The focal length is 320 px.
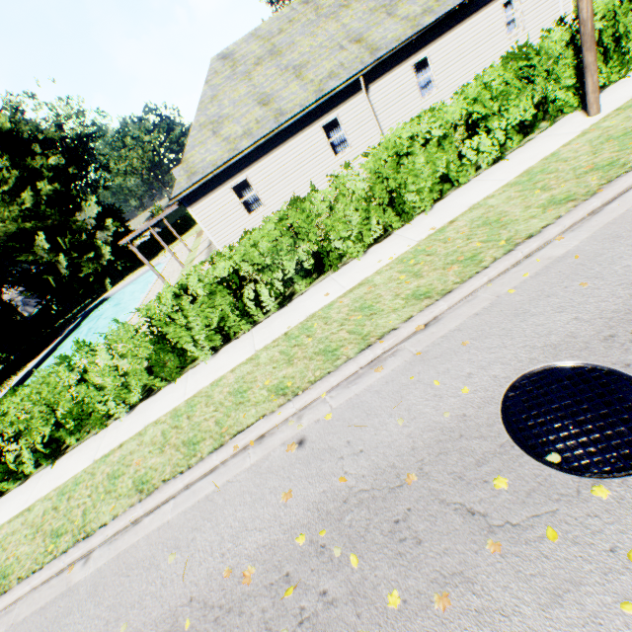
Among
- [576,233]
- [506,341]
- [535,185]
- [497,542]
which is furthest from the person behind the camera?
[535,185]

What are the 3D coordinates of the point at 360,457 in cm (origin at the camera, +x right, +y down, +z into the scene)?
(50, 158, 351)

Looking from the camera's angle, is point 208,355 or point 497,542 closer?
point 497,542

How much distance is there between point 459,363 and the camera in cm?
379

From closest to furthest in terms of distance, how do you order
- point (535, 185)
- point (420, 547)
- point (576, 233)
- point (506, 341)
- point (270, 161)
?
1. point (420, 547)
2. point (506, 341)
3. point (576, 233)
4. point (535, 185)
5. point (270, 161)

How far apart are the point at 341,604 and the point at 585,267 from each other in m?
4.52

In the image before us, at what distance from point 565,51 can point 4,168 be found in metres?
43.0

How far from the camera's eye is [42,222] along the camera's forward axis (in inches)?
1244

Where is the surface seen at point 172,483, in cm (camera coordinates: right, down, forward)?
(-212, 247, 466)

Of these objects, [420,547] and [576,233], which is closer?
[420,547]

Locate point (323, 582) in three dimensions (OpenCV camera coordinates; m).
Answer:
(0.06, 2.33, 2.77)

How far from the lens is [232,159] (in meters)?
13.9

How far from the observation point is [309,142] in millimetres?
14648

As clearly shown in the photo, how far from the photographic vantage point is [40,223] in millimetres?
31594

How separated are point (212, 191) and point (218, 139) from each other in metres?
2.36

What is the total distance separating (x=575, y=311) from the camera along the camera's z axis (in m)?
3.52

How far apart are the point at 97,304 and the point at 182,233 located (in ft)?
58.1

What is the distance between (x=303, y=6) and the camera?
16234 mm

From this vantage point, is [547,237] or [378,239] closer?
[547,237]

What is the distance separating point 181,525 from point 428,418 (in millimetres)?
3449

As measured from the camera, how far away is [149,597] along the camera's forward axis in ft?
11.6

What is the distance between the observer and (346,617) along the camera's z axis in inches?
98.4

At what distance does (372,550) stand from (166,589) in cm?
249
